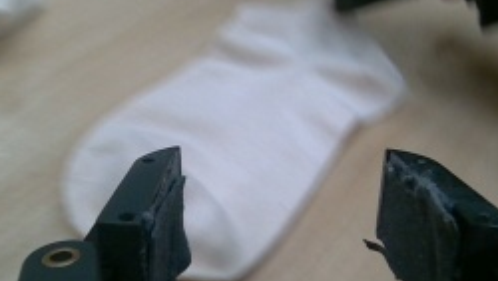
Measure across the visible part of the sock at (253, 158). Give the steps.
Real size ≈ 8.4 cm
Opposite edges: (165, 82), (304, 202)
Apparent size = √((304 − 165)² + (202 − 82)²) = 184 px
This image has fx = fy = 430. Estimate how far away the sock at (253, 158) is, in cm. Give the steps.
Depth = focal length × real size / apparent size = 430 × 8.4 / 184 = 19.6 cm
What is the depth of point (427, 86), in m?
0.24
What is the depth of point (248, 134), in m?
0.19
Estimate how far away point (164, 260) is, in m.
0.08
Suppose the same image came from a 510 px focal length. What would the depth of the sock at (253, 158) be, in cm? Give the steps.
Depth = focal length × real size / apparent size = 510 × 8.4 / 184 = 23.3 cm
